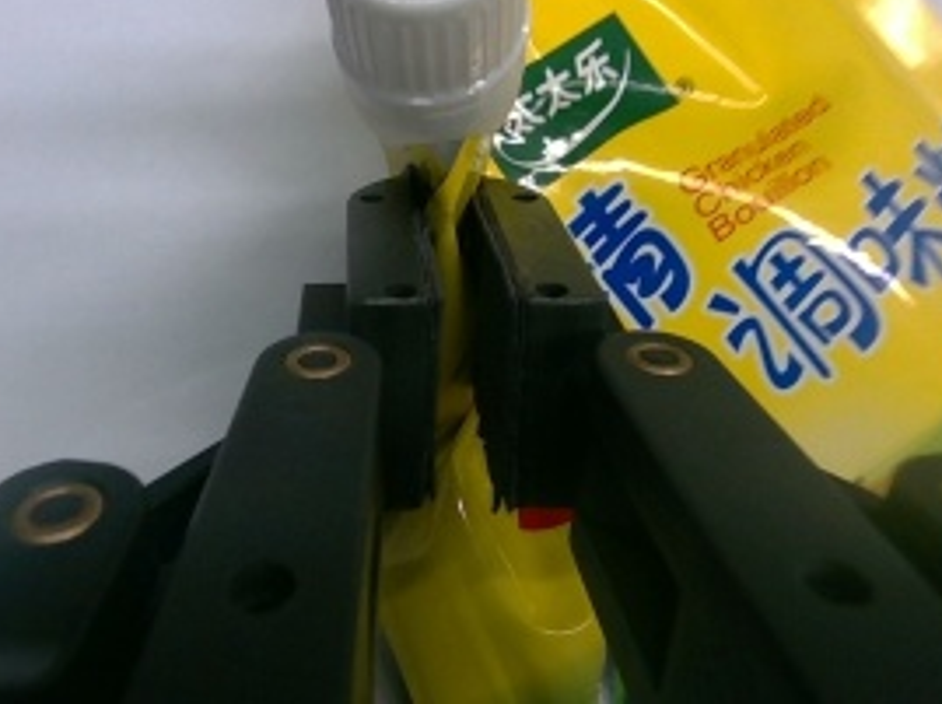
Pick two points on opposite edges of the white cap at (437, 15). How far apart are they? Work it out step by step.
Actual size ≈ 2.3 cm
Edges: (330, 15), (527, 15)
Apparent size = 527 − 330 = 197 px
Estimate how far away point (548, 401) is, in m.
0.083
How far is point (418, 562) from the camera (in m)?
0.096
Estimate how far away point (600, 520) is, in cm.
7.9
